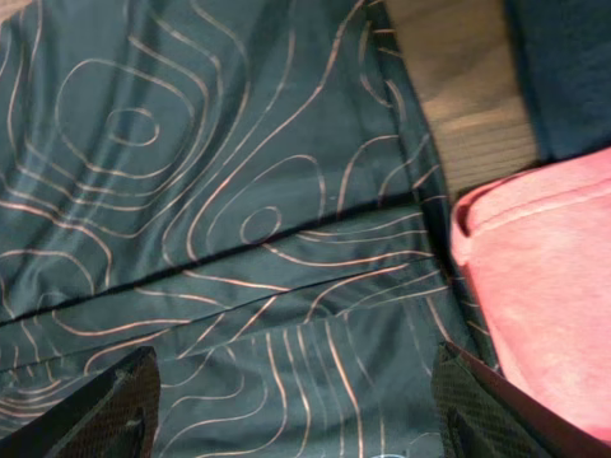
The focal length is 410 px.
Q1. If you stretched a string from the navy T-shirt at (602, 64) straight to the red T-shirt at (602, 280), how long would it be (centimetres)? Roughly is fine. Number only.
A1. 9

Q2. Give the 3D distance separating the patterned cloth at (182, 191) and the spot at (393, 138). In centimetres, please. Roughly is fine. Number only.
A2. 12

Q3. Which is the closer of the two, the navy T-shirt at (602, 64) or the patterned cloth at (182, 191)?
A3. navy T-shirt

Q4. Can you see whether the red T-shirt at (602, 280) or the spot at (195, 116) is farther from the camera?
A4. spot at (195, 116)

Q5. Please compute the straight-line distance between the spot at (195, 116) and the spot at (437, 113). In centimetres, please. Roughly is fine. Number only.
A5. 12

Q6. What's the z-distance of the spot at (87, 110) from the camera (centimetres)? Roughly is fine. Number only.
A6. 23

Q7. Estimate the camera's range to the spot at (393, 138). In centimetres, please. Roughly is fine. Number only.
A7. 20

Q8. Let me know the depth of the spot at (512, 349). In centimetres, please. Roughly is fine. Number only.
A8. 21

